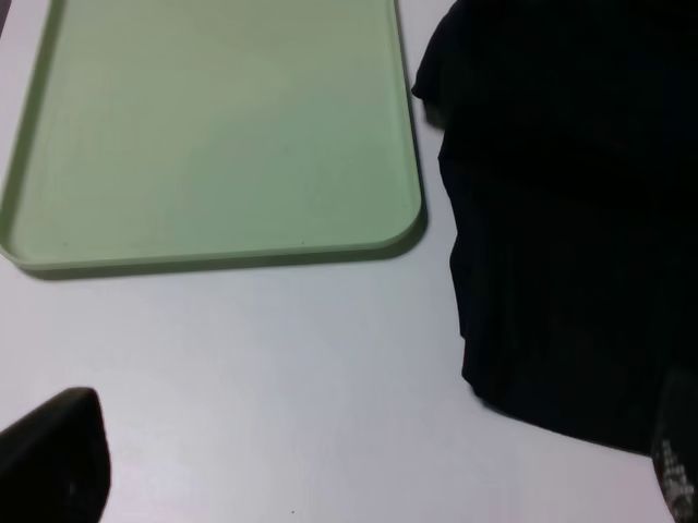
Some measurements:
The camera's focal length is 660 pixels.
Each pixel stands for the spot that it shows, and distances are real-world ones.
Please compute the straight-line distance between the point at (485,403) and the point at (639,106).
19.2 centimetres
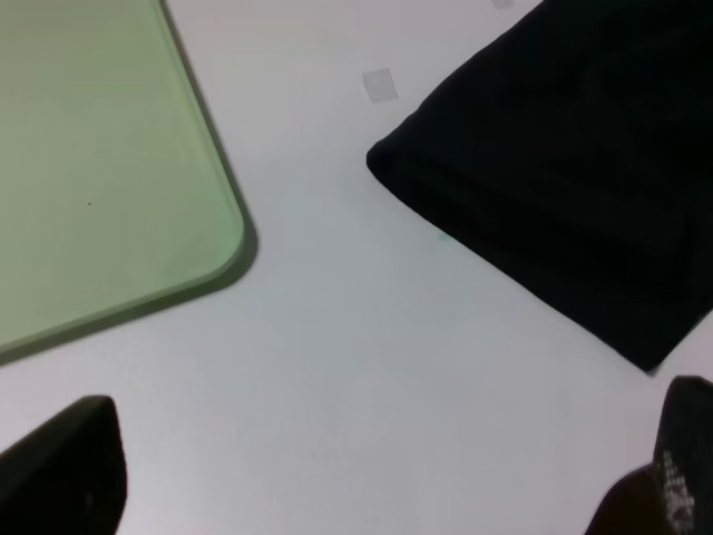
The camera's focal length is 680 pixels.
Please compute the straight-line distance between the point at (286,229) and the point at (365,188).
5.8 centimetres
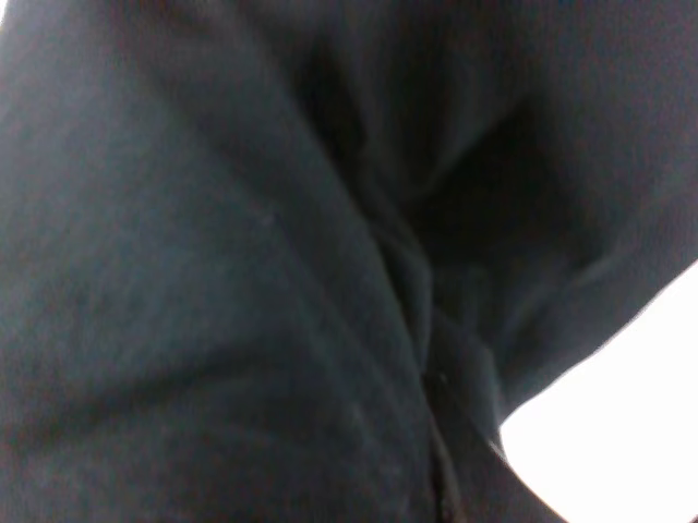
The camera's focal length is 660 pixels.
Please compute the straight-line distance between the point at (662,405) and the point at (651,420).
0.7 centimetres
